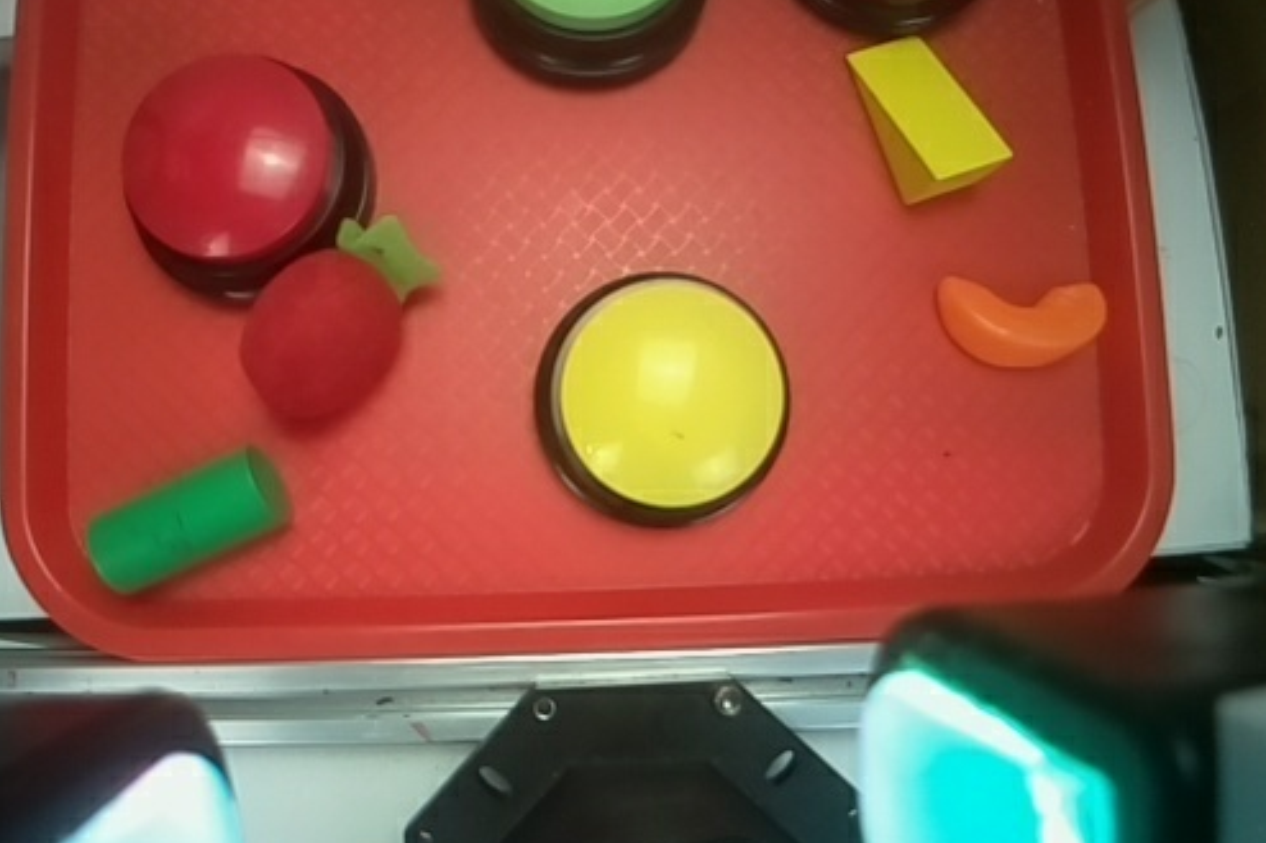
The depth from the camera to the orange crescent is 286mm.
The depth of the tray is 288mm.
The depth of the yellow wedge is 284mm.
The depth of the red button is 263mm.
